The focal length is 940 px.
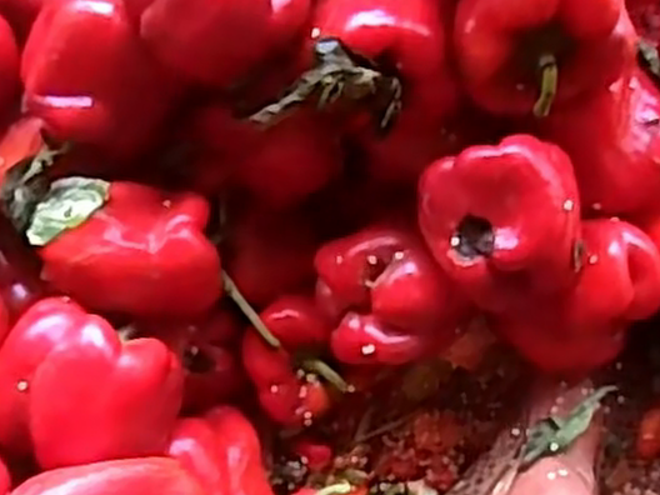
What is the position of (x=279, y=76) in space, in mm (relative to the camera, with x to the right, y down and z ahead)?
(-28, -98, 547)

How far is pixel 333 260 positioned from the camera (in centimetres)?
56.3

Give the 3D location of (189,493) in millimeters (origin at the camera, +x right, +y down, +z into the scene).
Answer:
(-77, 136, 517)

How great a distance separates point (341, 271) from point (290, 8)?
154 millimetres

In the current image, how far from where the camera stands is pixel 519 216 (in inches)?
19.01

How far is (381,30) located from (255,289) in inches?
7.82

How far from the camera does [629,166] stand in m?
0.53

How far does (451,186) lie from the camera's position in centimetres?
50.1

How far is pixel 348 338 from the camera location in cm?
56.2

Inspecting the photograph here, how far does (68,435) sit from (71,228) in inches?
4.68

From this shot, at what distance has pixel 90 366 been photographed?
20.32 inches

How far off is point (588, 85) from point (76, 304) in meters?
0.32

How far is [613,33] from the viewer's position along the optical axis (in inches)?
19.10

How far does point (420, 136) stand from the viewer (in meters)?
0.54

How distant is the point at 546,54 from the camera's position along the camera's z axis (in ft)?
1.60

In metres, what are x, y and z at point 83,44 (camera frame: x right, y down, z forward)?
(-0.138, -0.114, 0.539)
